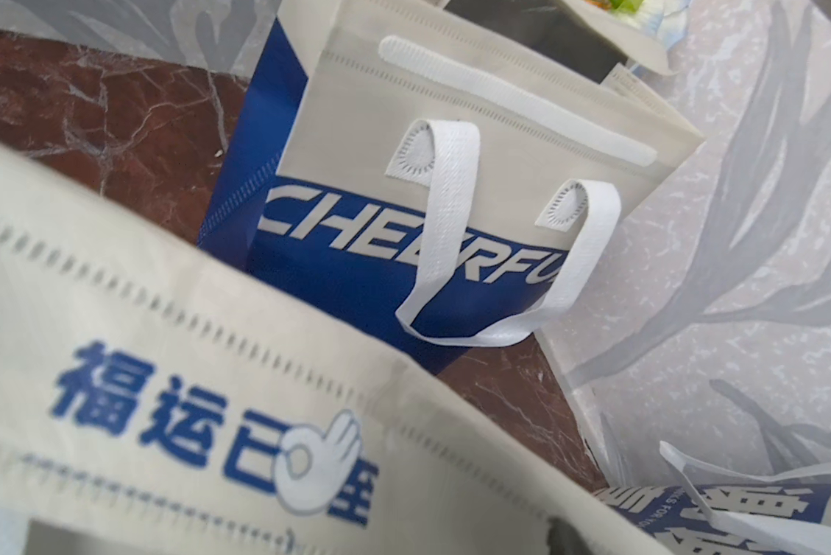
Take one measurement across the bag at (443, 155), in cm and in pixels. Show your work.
Actual span ~ 19.7 cm
Edges: (274, 25), (591, 270)
Span in the image = sqrt((591 - 274)**2 + (270 - 25)**2) = 401 px
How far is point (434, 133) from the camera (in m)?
0.198
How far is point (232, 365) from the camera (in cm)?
7.8
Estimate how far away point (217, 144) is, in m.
0.431
